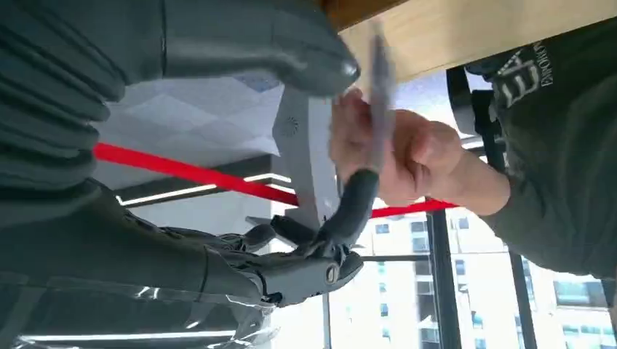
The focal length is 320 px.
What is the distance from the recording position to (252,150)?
10.735 feet

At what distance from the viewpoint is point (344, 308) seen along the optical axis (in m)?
3.776

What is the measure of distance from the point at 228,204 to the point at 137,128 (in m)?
1.387

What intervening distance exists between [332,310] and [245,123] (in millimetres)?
2541

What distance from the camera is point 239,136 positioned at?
2879mm

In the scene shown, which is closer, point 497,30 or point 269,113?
point 497,30

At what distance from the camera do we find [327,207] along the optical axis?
1.296 metres

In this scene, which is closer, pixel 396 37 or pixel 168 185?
pixel 396 37

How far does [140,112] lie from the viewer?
2.369 m

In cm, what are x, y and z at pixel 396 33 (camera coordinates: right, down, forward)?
(12.4, -20.5, 44.7)

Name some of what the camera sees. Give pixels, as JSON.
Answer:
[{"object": "thin card", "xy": [378, 80]}]

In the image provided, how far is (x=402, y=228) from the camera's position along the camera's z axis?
3626 millimetres

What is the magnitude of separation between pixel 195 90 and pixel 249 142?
0.987 meters

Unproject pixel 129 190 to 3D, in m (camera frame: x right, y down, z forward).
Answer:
(-2.763, 0.218, 4.824)

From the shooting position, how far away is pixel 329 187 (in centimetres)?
135.9

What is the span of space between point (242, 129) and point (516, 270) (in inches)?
111.67

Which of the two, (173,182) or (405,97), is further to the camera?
(173,182)

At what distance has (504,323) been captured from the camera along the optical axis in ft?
9.583
